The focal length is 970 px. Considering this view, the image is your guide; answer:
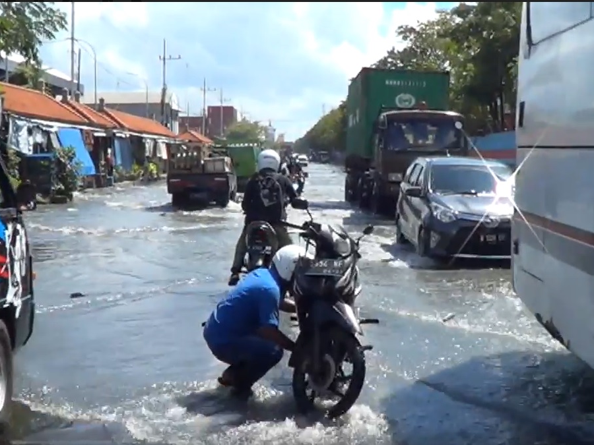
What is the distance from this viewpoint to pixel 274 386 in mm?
7174

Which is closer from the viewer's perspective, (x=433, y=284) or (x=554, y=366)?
(x=554, y=366)

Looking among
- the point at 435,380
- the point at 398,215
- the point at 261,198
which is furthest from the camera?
the point at 398,215

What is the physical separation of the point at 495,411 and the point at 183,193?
23051mm

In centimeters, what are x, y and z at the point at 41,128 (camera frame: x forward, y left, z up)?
(3461, 906, 332)

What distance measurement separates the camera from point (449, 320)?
9859 mm

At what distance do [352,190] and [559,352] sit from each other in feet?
74.7

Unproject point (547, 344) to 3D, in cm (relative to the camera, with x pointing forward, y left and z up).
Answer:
(861, -225, -110)

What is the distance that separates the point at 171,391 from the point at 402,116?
55.2 ft

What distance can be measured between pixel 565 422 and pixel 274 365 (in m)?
2.06

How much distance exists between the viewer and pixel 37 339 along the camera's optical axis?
8968mm

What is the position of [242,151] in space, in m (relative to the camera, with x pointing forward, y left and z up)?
(37.75, 2.12, 2.78)

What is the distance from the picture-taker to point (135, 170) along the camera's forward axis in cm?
5257

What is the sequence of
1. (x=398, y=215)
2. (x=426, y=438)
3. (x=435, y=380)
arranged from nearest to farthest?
(x=426, y=438) < (x=435, y=380) < (x=398, y=215)

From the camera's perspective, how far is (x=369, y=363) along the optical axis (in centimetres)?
795

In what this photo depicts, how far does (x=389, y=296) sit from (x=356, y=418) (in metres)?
5.23

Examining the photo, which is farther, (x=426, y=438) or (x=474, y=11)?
(x=474, y=11)

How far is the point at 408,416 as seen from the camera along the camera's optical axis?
6354mm

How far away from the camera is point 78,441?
19.2 feet

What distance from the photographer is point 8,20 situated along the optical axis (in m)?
18.7

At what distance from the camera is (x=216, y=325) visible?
6753mm

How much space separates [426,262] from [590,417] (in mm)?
8235
